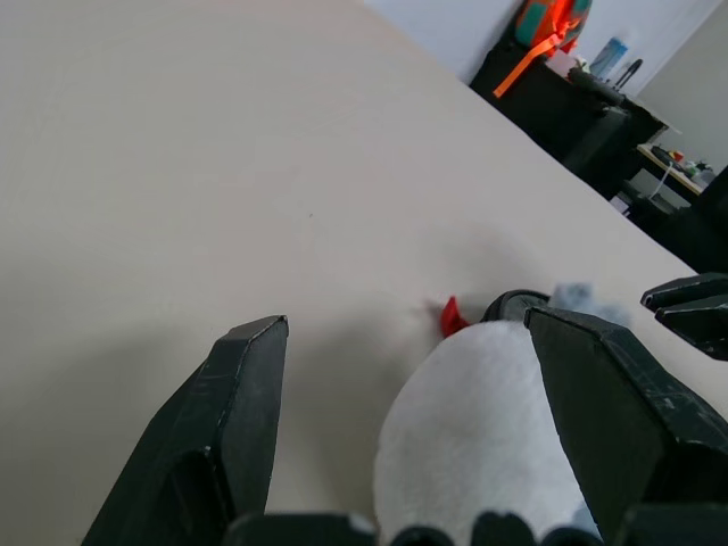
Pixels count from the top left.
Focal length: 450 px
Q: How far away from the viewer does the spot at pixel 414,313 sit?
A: about 22.6 centimeters
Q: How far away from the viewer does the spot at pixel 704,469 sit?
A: about 5.9 centimeters
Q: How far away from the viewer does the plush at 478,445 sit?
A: about 12.4 centimeters
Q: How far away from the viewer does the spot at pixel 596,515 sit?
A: about 7.4 centimeters
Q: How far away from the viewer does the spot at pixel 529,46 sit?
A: about 110.2 centimeters
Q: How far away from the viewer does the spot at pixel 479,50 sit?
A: about 113.2 centimeters
